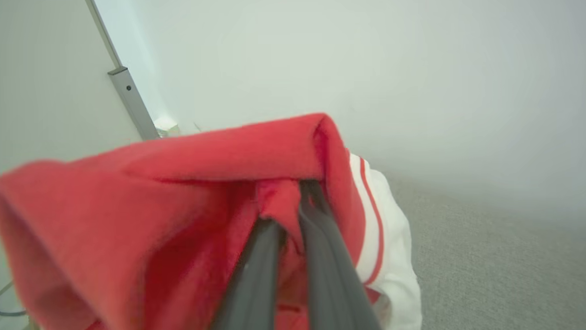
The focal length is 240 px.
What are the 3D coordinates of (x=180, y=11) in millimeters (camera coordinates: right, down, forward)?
(-235, -324, 497)

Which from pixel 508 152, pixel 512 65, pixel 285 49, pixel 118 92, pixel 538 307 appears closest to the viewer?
pixel 538 307

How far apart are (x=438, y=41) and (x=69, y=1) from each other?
27.23 inches

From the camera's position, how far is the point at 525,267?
0.23m

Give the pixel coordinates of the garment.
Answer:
(169, 194)

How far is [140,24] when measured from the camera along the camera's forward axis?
22.75 inches

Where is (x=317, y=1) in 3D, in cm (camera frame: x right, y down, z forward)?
(3.8, -24.9, 36.6)

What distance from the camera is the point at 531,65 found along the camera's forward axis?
284mm

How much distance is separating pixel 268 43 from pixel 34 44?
1.524 feet

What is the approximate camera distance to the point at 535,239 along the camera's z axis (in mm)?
258

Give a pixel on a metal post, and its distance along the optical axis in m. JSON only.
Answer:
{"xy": [126, 92], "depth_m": 0.613}

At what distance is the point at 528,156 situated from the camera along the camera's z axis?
1.089 ft

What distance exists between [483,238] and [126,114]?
2.623 feet

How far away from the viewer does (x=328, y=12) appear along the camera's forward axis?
367 mm

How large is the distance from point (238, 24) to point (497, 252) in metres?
0.52

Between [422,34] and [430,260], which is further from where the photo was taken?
[422,34]

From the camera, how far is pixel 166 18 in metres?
0.53

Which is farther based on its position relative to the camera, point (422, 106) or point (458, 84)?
point (422, 106)

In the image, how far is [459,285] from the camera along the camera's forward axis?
0.21 meters
